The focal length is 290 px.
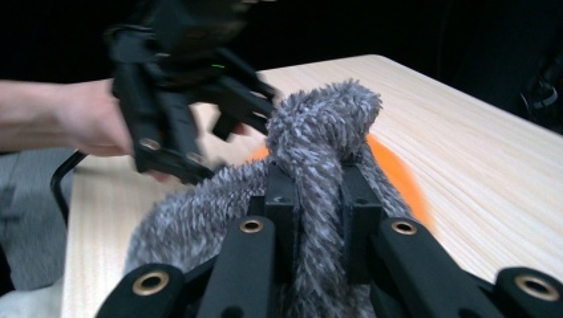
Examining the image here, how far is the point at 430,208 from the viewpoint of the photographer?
0.942ft

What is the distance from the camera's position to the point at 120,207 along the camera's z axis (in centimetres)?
27.6

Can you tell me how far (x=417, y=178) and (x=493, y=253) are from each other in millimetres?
102

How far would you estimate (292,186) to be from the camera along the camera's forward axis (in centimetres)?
8.3

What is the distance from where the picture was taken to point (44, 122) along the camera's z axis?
23.9 cm

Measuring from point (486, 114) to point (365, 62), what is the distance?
0.261 m

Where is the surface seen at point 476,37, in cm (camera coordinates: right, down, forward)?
(89.2, -55.6, 131.2)

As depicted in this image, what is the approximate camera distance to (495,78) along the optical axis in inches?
53.36

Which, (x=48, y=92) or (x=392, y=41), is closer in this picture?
(x=48, y=92)

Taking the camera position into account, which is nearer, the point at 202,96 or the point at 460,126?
the point at 202,96

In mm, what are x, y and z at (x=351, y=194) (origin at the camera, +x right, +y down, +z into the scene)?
(19, 9, 77)

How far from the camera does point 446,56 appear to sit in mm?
1397

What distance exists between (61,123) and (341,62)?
524 millimetres

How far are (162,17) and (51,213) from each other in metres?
1.366

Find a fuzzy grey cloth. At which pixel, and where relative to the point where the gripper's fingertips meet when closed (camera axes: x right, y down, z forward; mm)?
(319, 133), offset (3, -14, -23)

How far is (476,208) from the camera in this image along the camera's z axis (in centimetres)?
28.9

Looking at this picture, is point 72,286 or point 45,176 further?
point 45,176

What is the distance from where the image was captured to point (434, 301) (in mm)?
47
